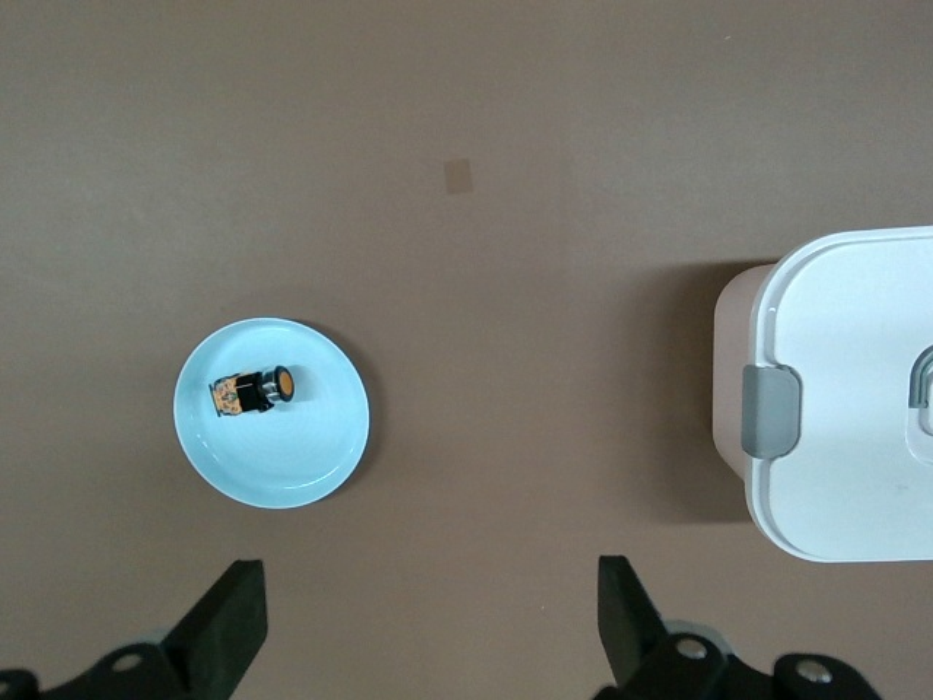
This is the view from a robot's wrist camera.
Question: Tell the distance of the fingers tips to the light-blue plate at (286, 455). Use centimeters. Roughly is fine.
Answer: 43 centimetres

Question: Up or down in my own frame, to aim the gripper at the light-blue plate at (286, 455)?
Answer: down

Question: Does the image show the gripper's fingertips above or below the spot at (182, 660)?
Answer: above

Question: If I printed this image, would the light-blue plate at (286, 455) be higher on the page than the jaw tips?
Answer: yes

